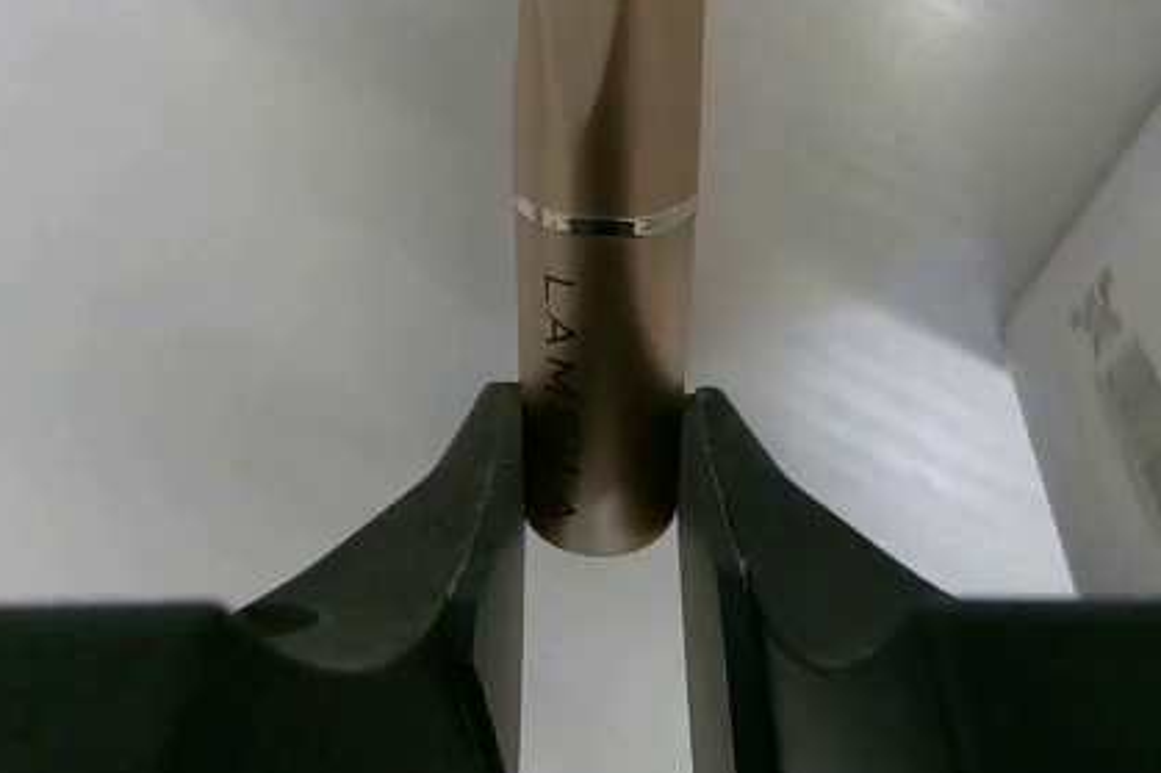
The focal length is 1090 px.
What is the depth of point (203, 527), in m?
0.184
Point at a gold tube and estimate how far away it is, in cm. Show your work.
Pixel: (610, 65)
Edges: (516, 219), (693, 226)
Span in pixels = sqrt((693 - 516)**2 + (226 - 219)**2) = 177 px
Physical span ~ 2.0 cm
Depth = focal length * physical span / span in pixels = 1090 * 2.0 / 177 = 12.3 cm
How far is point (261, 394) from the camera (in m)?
0.171
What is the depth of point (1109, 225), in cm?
13.3
